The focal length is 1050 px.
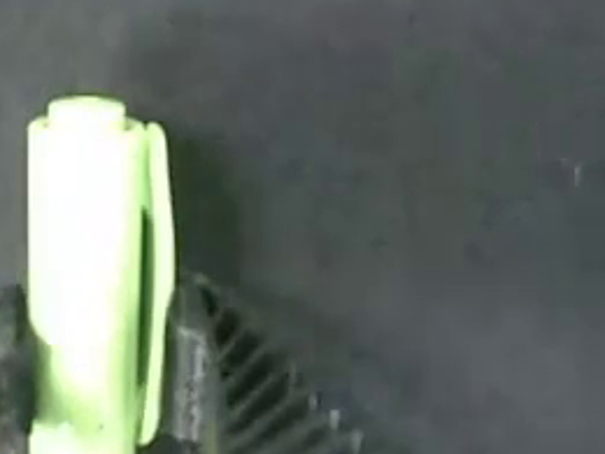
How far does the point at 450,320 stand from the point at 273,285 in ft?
0.08

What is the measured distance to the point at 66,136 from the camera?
0.364 ft

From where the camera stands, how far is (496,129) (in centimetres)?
13.3

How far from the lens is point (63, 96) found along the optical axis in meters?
0.13

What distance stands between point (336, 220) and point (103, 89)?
33 mm

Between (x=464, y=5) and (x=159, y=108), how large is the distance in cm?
3.8

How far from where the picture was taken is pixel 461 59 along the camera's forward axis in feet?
0.42

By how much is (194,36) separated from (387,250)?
0.04 meters

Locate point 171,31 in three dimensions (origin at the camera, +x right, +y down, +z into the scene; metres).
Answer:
(-0.016, -0.023, 0.125)

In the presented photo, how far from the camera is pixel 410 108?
0.13 m

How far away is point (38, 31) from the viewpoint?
123 mm

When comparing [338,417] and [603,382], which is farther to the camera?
[603,382]

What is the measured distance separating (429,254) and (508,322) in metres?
0.01

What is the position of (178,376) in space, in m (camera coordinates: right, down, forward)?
(-0.014, 0.017, 0.120)

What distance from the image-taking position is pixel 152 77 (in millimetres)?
126

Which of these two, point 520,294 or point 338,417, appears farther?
point 520,294

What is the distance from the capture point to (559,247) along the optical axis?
0.455 ft

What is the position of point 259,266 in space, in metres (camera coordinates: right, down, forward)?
(-0.005, 0.005, 0.136)

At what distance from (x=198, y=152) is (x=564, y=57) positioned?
4.5cm

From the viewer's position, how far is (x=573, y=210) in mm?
137
